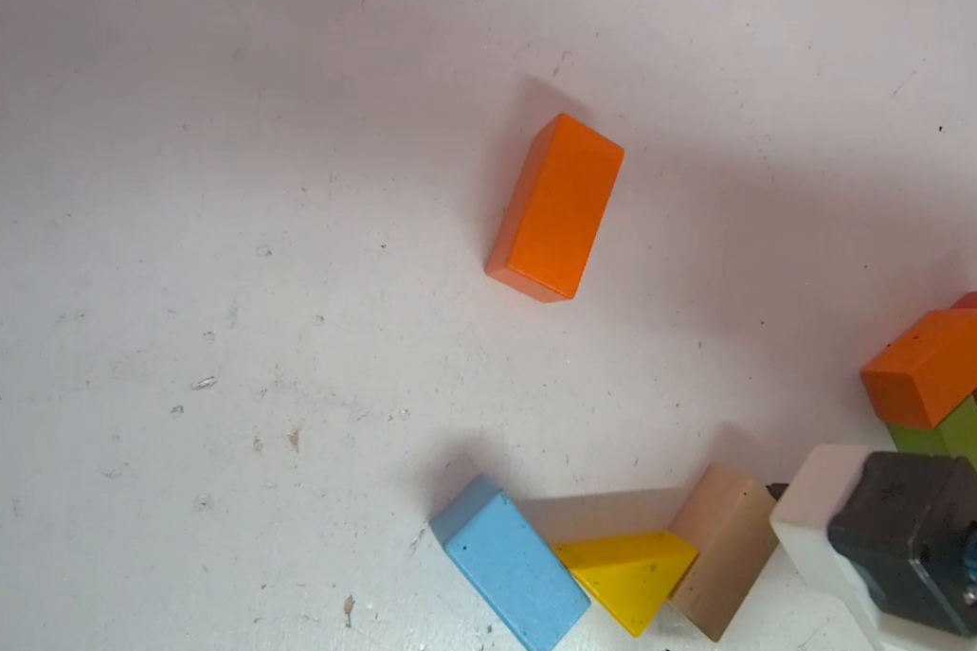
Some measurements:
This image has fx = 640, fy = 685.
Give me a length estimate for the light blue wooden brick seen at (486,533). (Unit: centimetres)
6.2
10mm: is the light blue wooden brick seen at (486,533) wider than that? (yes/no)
Yes
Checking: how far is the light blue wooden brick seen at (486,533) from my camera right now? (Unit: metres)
0.228
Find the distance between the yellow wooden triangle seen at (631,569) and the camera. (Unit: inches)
9.7
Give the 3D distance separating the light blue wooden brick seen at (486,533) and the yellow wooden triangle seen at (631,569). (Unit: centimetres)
6.1
